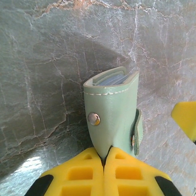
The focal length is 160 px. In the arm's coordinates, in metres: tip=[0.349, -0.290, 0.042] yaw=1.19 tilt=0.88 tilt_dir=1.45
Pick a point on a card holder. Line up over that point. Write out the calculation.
Card holder: pixel (113, 110)
Where the gripper would land: (72, 141)
Gap right in the image ≈ 0.001 m
Gap up in the image ≈ 0.030 m
Image right, in the arm's axes = (cos(yaw), sin(yaw)) = (cos(1.19), sin(1.19)) = (0.372, 0.928)
Image up, in the arm's axes = (-sin(yaw), cos(yaw)) = (-0.928, 0.372)
Move = gap right * image right + gap up * image up = 0.001 * (0.372, 0.928) + 0.030 * (-0.928, 0.372) = (-0.027, 0.012) m
Goal = tip + move = (0.349, -0.290) + (-0.027, 0.012) = (0.322, -0.278) m
Length of the move = sqrt((-0.027)^2 + 0.012^2) = 0.030 m
Already lined up (within 0.02 m)? 0.030 >= 0.02, so no
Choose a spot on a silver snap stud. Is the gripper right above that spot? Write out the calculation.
Silver snap stud: pixel (93, 119)
Where the gripper would land: (72, 141)
Gap right in the image ≈ -0.008 m, ignoring height (the point only appears right of the landing spot because of the viewpoint)
Gap up in the image ≈ 0.027 m
Image right, in the arm's axes = (cos(yaw), sin(yaw)) = (cos(1.19), sin(1.19)) = (0.372, 0.928)
Image up, in the arm's axes = (-sin(yaw), cos(yaw)) = (-0.928, 0.372)
Move = gap right * image right + gap up * image up = -0.008 * (0.372, 0.928) + 0.027 * (-0.928, 0.372) = (-0.028, 0.003) m
Goal = tip + move = (0.349, -0.290) + (-0.028, 0.003) = (0.321, -0.287) m
Length of the move = sqrt((-0.028)^2 + 0.003^2) = 0.028 m
Lined up (within 0.02 m)? 0.028 >= 0.02, so no
